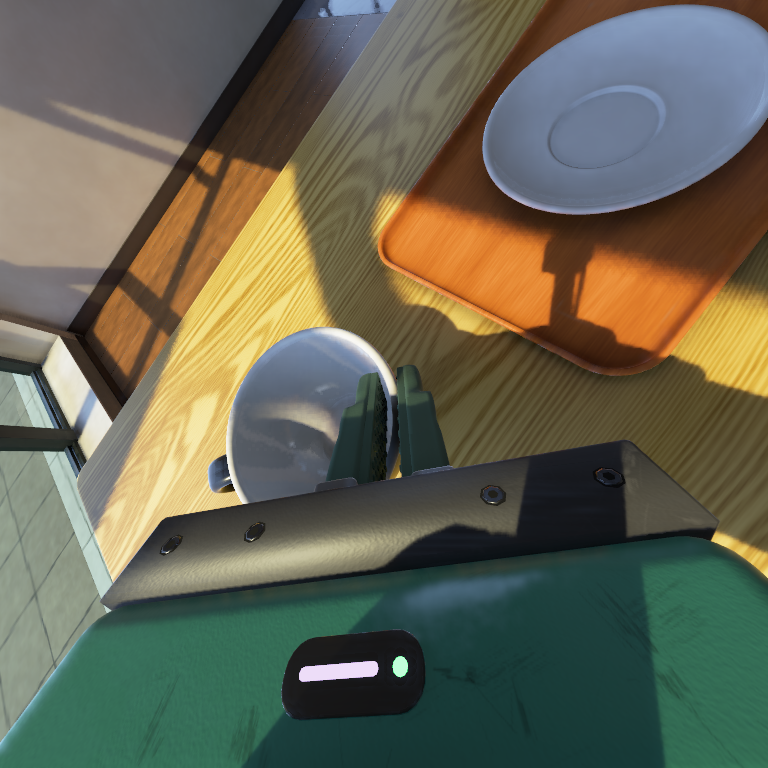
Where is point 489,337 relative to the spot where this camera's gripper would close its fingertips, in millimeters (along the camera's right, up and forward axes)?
(73, 35, 60)

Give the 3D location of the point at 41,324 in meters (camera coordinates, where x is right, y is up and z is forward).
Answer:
(-2.177, 0.378, 1.842)

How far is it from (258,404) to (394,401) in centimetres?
9.5

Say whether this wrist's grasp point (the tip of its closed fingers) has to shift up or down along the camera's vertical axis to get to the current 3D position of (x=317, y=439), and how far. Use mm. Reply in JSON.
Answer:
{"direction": "down", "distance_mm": 38}

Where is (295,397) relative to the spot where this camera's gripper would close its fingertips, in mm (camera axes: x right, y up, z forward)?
(-63, -8, 41)

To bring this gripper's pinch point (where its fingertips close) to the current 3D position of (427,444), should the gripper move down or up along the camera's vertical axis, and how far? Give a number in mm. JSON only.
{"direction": "down", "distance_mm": 18}

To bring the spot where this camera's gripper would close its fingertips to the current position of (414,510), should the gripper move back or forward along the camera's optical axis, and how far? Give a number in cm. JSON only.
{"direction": "back", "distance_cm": 9.5}

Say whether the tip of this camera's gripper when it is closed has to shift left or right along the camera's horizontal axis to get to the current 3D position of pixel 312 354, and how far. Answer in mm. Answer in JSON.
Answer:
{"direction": "left", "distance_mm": 47}

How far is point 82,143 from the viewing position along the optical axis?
1583 millimetres

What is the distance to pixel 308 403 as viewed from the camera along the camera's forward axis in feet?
0.655

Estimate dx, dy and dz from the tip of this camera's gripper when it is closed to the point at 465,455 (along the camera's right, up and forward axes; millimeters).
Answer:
(52, -49, 48)

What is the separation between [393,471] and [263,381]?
0.323 ft

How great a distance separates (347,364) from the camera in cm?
18.3

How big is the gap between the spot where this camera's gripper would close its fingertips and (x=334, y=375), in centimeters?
5.5

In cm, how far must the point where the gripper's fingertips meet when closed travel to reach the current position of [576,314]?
13.7

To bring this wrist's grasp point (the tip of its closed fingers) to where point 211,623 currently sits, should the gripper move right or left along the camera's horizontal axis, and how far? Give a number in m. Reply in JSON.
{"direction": "left", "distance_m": 0.032}

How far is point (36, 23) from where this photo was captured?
1.313 metres

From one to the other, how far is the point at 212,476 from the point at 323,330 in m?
0.106

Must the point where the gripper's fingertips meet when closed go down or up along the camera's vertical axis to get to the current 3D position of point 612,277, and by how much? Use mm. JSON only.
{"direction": "up", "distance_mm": 70}

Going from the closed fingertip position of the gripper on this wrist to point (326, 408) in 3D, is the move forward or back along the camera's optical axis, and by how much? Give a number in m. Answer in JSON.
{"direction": "forward", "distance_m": 0.051}
